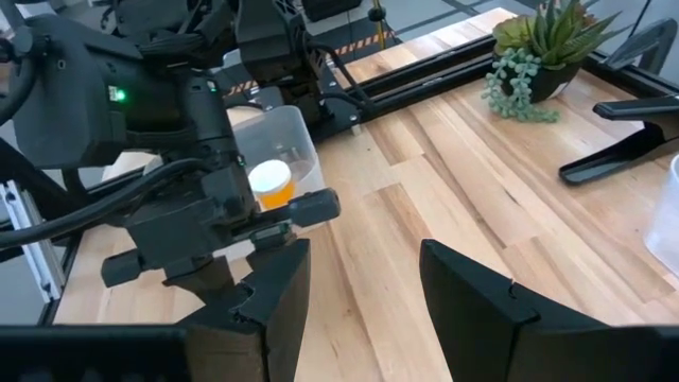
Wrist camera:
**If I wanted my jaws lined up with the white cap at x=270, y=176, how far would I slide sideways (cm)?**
8.0 centimeters left.

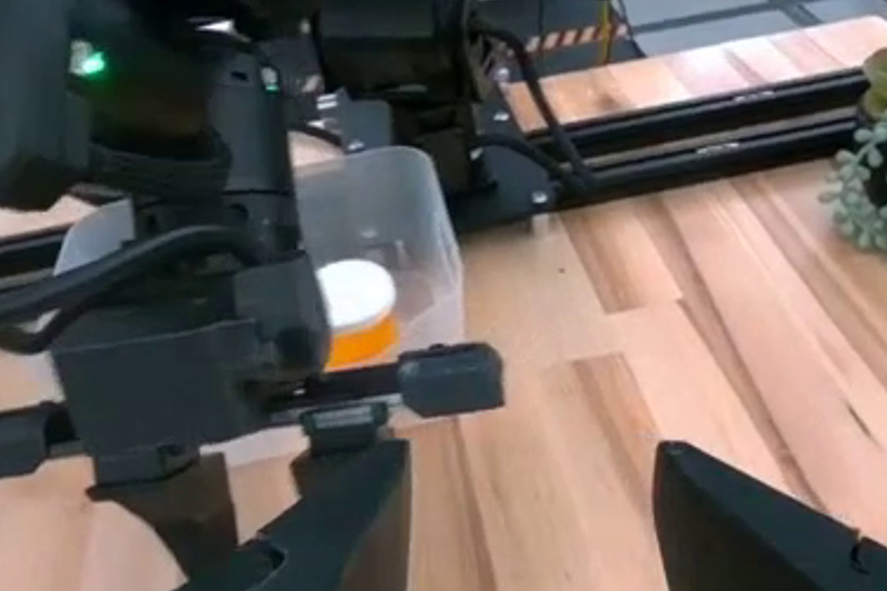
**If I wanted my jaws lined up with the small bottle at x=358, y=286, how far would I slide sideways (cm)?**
6.4 centimeters left.

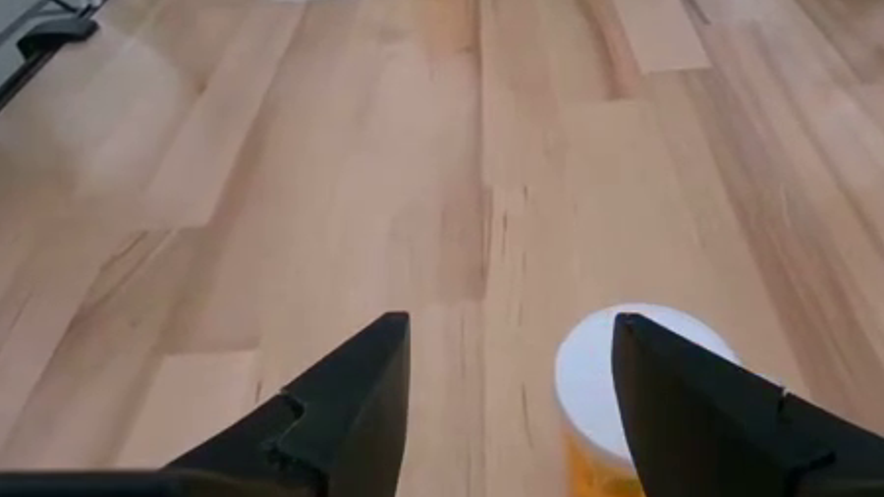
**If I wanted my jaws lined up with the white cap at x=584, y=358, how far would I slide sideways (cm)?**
2.1 centimeters right.

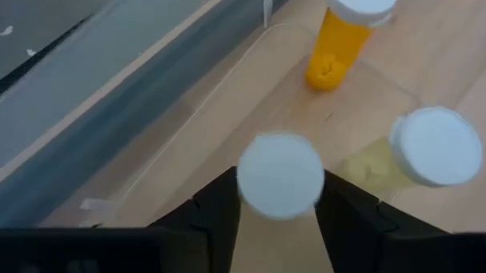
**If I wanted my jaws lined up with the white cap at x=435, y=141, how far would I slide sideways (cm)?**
4.1 centimeters right.

